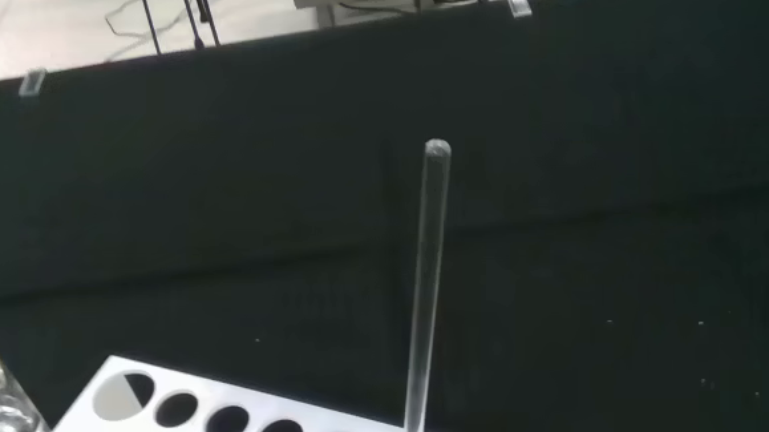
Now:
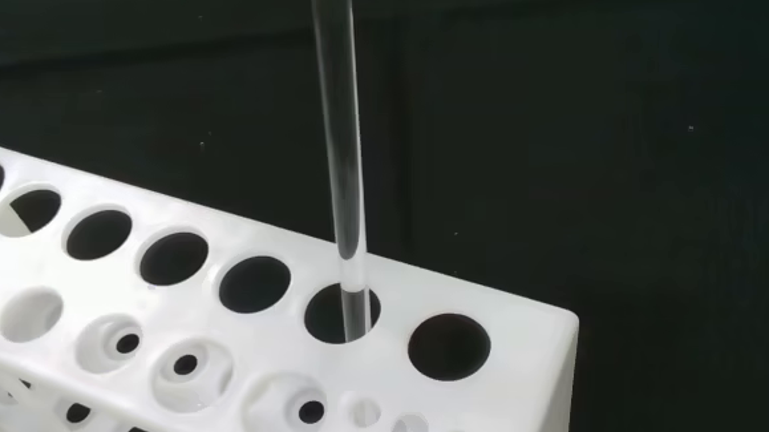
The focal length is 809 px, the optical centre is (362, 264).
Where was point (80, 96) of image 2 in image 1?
[160, 305]
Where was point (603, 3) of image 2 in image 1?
[545, 225]
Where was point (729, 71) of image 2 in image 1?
[637, 276]
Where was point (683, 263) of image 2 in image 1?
[615, 420]
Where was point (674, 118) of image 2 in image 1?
[601, 313]
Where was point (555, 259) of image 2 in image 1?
[526, 420]
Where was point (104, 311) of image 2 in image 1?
out of view
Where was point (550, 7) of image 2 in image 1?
[507, 229]
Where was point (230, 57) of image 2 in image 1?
[273, 271]
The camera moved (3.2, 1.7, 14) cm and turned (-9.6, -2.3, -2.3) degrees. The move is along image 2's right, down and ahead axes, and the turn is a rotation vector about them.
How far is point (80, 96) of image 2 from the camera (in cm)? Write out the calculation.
Match in image 1: (160, 305)
Lens distortion: small
With the camera's turn undone = (160, 305) rotated by (9.6, 2.3, 2.3) degrees = (194, 162)
Parallax in x = 194 − 80 = 114 px
Pixels from centre = 194 − 362 = -168 px
Depth = (focal length × move right − pixels from centre × move ahead) ÷ parallax = (809 × 3.2 − (-168) × 14) ÷ 114 = (2588.8 − (-2352)) ÷ 114 = 4940.8 ÷ 114 = 43.3 cm
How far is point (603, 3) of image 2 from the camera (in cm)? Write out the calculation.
Match in image 1: (545, 225)
Lens distortion: small
With the camera's turn undone = (545, 225) rotated by (9.6, 2.3, 2.3) degrees = (588, 94)
Parallax in y = 94 − 3 = 91 px
Pixels from centre = 94 − 264 = -170 px
Depth = (focal length × move down − pixels from centre × move ahead) ÷ parallax = (809 × 1.7 − (-170) × 14) ÷ 91 = (1375.3 − (-2380)) ÷ 91 = 3755.3 ÷ 91 = 41.3 cm
